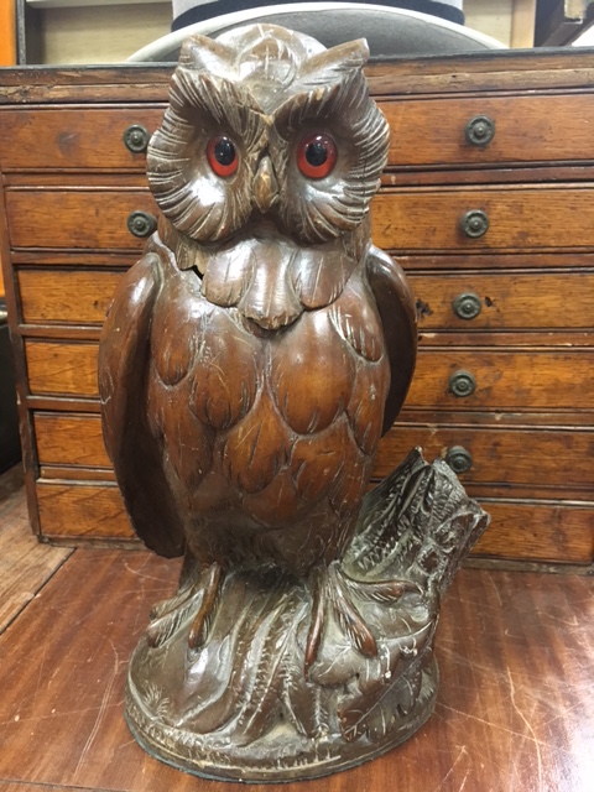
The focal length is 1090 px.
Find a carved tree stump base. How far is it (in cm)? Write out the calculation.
Position in the image: (307, 645)
Edges: (154, 754), (485, 519)
Size in pixels = √((485 - 154)² + (754 - 519)²) = 406 px
Actual size ≈ 23.9 cm
Distance from the camera = focal length · actual size / size in pixels = 1090 · 23.9 / 406 = 64.2 cm
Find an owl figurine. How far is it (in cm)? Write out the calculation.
Position in the image: (260, 390)
Edges: (241, 774), (266, 25)
Size in pixels = √((266 - 241)² + (774 - 25)²) = 749 px
Actual size ≈ 40.3 cm
Distance from the camera = focal length · actual size / size in pixels = 1090 · 40.3 / 749 = 58.6 cm
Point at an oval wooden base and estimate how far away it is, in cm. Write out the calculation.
Position in the image: (269, 749)
Edges: (142, 746), (425, 722)
Size in pixels = √((425 - 142)² + (746 - 722)²) = 284 px
Actual size ≈ 16.1 cm
Distance from the camera = focal length · actual size / size in pixels = 1090 · 16.1 / 284 = 61.8 cm
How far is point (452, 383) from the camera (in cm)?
82.7
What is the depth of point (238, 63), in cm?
55.2
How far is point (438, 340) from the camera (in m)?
0.823
